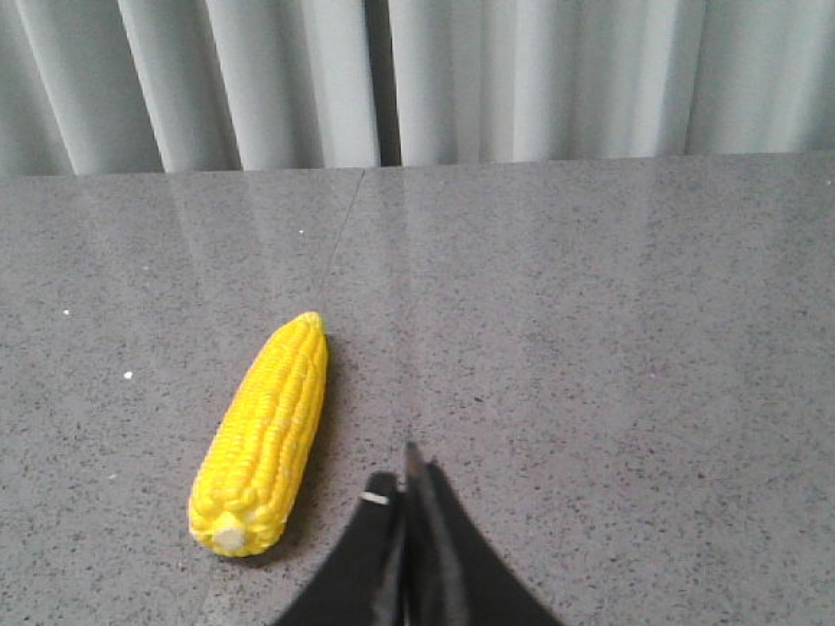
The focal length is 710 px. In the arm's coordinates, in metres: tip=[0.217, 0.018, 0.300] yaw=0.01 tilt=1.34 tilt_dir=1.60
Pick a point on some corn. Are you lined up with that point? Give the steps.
Corn: pixel (266, 436)
Where the gripper would land if lowered vertically: below the picture
Error right in the picture ≈ -0.083 m
Error up in the picture ≈ 0.179 m
Picture right, in the arm's axes = (cos(yaw), sin(yaw)) = (cos(0.01), sin(0.01)) = (1.000, 0.010)
Picture up, in the arm's axes = (-sin(yaw), cos(yaw)) = (-0.010, 1.000)
Move = error right × picture right + error up × picture up = -0.083 × (1.000, 0.010) + 0.179 × (-0.010, 1.000) = (-0.085, 0.178) m
Target = tip + move = (0.217, 0.018) + (-0.085, 0.178) = (0.132, 0.196) m
Distance to move = √((-0.085)² + 0.178²) = 0.197 m
Lined up (within 0.02 m)? 0.197 ≥ 0.02, so no
